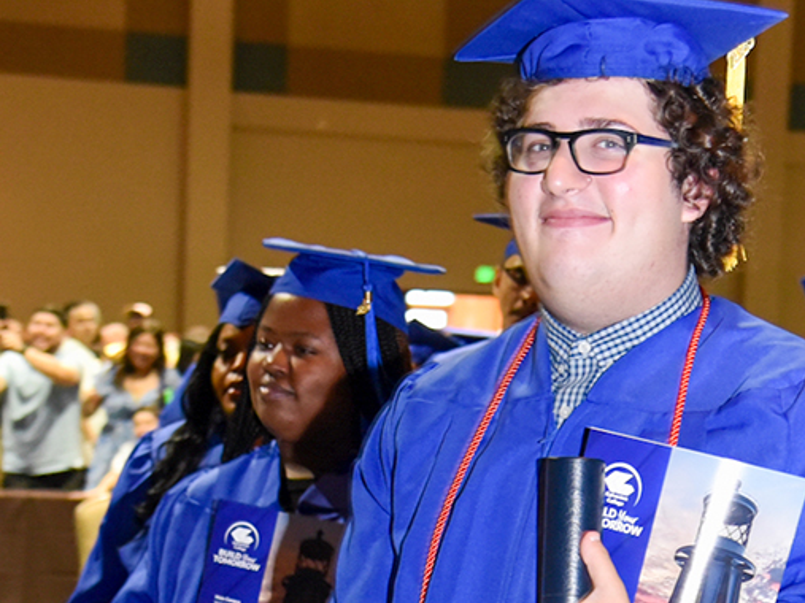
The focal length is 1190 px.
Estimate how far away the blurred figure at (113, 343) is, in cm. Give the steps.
Edges: (113, 322), (113, 361)
True size ≈ 28.3 cm
Size in pixels = 361 − 322 = 39 px
Depth = focal length × true size / size in pixels = 1190 × 28.3 / 39 = 863.5 cm
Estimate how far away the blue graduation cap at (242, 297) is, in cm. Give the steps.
Edges: (247, 263), (220, 323)
True size ≈ 20.3 cm
Size in pixels = √((247 − 220)² + (323 − 263)²) = 66 px
Depth = focal length × true size / size in pixels = 1190 × 20.3 / 66 = 366.0 cm
